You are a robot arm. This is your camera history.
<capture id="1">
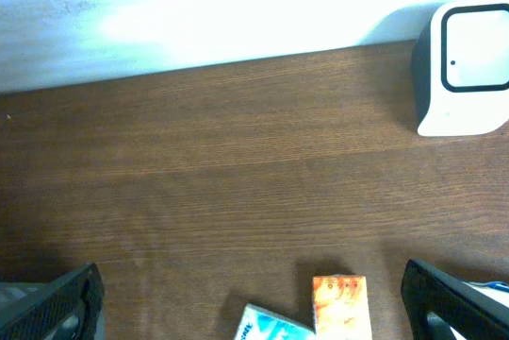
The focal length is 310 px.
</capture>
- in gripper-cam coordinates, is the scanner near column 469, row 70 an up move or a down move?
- Up.
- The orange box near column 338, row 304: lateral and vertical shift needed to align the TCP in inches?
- 3.3 inches to the right, 7.1 inches down.
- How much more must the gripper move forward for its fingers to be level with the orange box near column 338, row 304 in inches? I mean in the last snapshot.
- 5.6 inches.
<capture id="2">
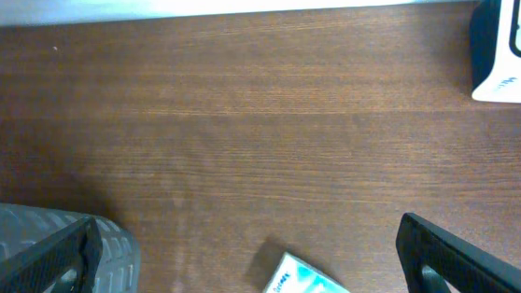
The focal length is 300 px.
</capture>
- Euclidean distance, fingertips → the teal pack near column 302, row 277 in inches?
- 9.4 inches.
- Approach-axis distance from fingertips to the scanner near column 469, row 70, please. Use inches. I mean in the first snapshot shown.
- 10.0 inches.
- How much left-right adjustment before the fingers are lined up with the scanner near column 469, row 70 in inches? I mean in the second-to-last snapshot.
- 8.7 inches to the right.
